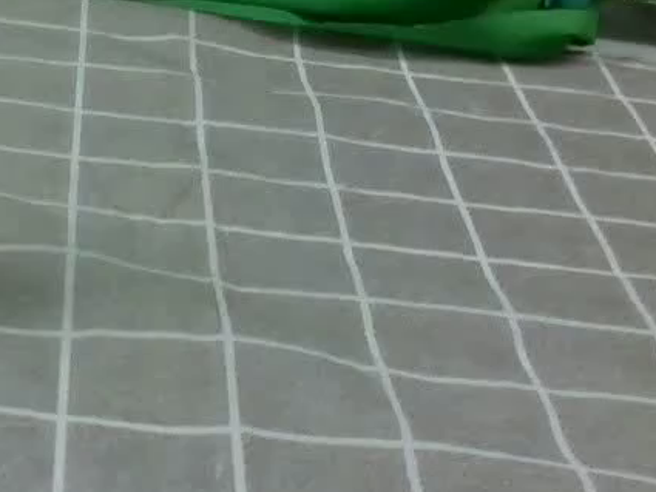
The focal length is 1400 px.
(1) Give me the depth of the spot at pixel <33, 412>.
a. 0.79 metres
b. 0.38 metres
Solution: b
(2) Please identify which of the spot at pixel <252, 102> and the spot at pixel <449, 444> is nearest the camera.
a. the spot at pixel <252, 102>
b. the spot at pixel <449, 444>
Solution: b
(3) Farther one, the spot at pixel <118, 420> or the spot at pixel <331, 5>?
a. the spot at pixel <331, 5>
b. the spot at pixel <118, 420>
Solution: a
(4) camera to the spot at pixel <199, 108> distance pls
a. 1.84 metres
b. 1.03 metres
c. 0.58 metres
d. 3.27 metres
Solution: c
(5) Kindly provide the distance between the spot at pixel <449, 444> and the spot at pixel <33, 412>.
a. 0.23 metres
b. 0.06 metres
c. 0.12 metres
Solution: c
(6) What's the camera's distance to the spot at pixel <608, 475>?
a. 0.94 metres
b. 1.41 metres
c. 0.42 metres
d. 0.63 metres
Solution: c
